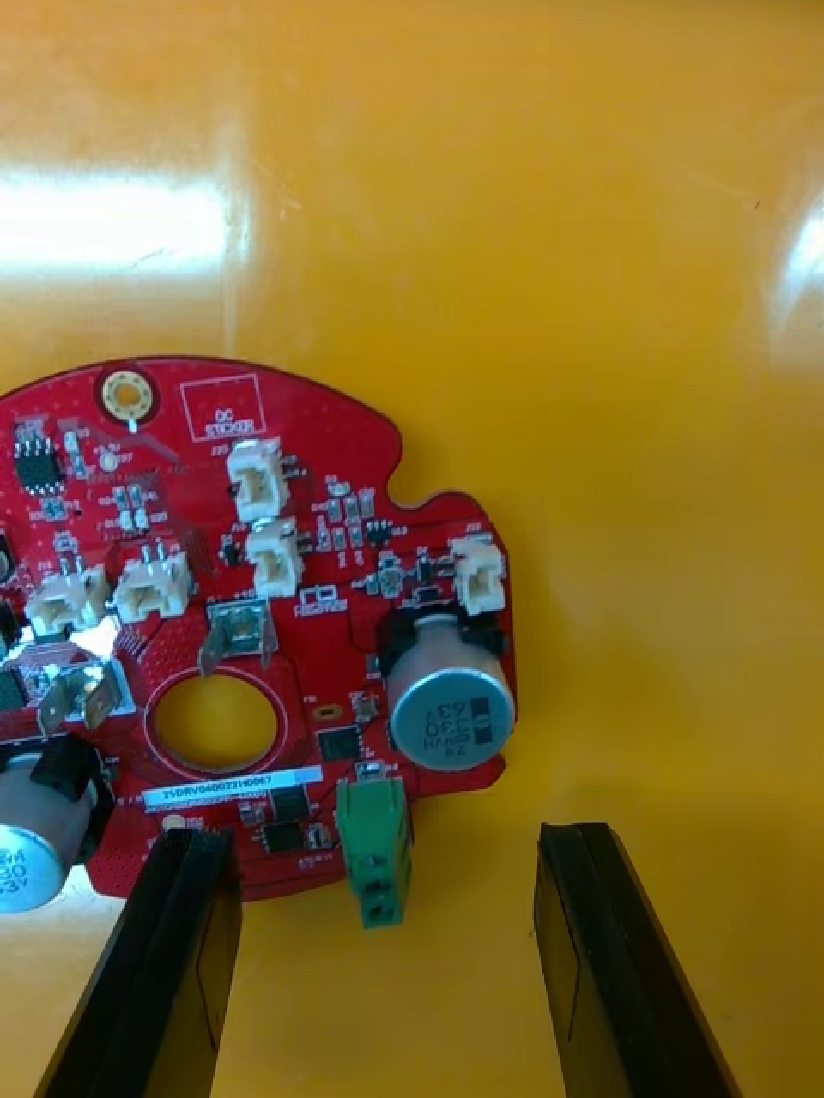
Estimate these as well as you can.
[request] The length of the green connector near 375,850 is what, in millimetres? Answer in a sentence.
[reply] In real life, the green connector near 375,850 is about 22mm long.
